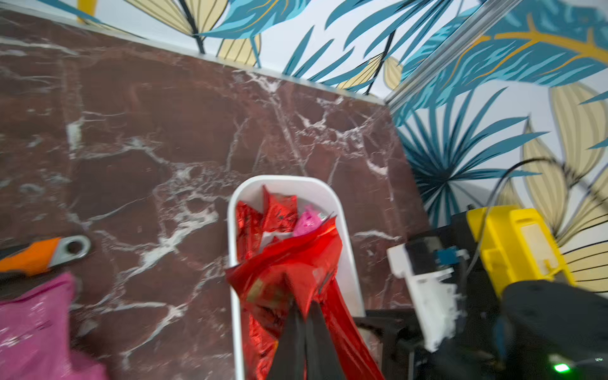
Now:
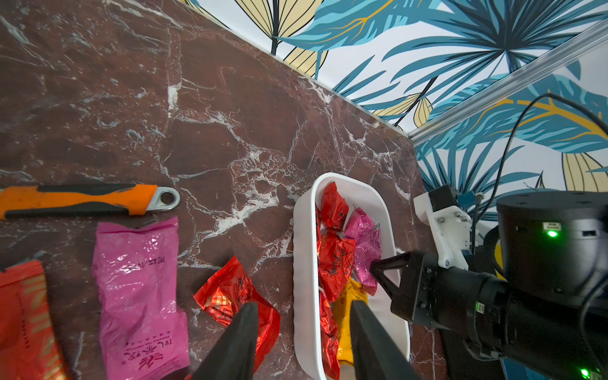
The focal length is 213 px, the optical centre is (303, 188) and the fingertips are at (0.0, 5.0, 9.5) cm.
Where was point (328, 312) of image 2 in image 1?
[259, 330]
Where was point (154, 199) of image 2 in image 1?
[57, 253]
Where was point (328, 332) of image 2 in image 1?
[261, 352]
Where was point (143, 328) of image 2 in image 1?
out of view
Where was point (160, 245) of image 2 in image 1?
[46, 308]
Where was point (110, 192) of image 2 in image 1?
[1, 260]
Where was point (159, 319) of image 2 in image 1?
out of view
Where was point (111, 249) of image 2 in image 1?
out of view
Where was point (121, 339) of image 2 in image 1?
out of view
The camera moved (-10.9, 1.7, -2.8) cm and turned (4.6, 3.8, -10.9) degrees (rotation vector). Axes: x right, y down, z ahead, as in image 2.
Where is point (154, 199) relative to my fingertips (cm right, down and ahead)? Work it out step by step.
In image 1: (57, 253)
Lens distortion: small
Corrected for the turn = (57, 253) rotated by (-4.6, -3.8, 10.9) degrees = (5, 224)
Shift in x = 5 - 154 = -149 px
Pixels from centre = 5 - 303 = -298 px
Depth = (focal length * move right - pixels from centre * move ahead) / shift = (213 * (-10.9) - (-298) * (-2.8)) / (-149) = (-2321.7 - 834.4) / (-149) = -3156.1 / (-149) = 21.2 cm
Right of the camera ~ -14.9 cm
Down from the camera ~ 0.9 cm
Offset = (right, down, depth) - fingertips = (-14.9, 0.9, 21.2) - (0.0, 5.0, 9.5) = (-14.9, -4.1, 11.7) cm
Between the fingers? no
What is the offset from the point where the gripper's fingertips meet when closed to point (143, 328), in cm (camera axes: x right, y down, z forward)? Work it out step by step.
In image 1: out of view, so can't triangulate
Depth by eye ~ 15.9 cm
Right of the camera ~ -11.9 cm
Down from the camera ~ 9.8 cm
Offset = (right, down, depth) - fingertips = (-11.9, 9.8, 15.9) - (0.0, 5.0, 9.5) = (-11.9, 4.8, 6.4) cm
Between the fingers? no
